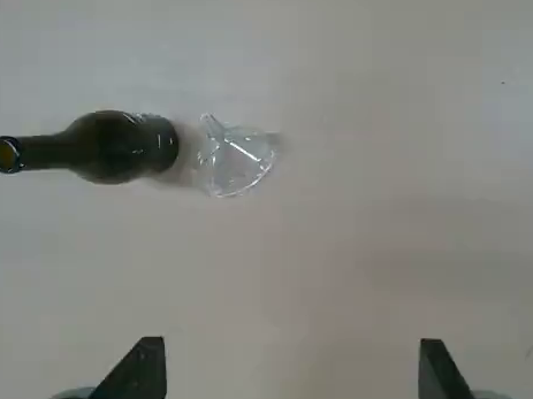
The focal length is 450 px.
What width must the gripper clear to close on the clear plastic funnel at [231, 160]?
~0.107m

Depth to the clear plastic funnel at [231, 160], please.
~0.630m

